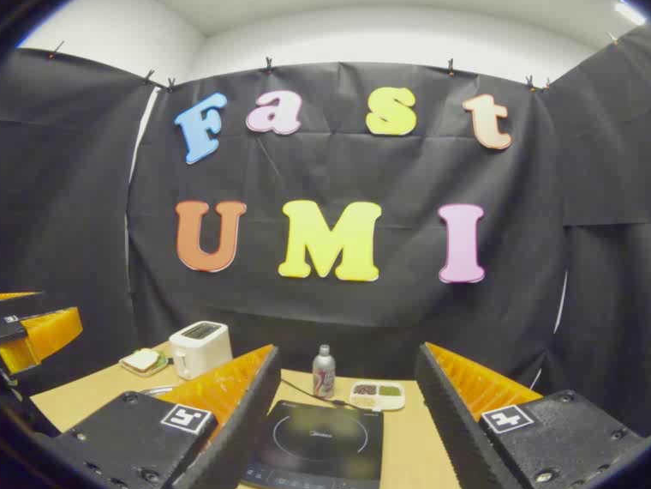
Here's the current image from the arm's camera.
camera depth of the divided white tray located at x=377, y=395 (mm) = 691
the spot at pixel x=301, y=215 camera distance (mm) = 1032
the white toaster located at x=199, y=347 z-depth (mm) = 677
